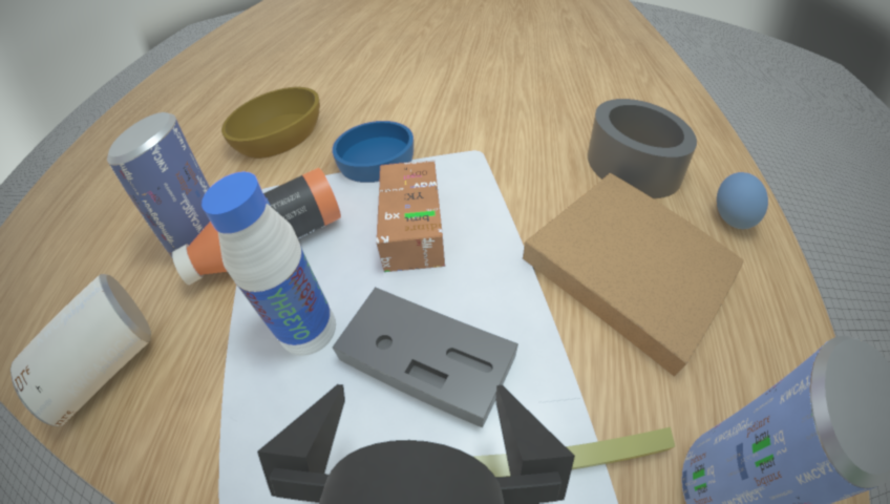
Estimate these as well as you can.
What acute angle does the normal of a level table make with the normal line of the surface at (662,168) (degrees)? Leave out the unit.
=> 90
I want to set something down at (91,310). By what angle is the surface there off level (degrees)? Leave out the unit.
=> 27
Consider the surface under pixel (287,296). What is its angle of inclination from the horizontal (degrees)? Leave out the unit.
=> 90
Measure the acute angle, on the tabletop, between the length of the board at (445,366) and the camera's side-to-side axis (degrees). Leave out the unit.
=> 27
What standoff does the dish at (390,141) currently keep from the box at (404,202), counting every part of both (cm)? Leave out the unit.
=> 2
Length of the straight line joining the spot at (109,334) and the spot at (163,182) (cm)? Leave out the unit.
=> 12
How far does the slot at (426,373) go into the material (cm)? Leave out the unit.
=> 1
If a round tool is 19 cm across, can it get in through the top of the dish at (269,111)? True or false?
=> False
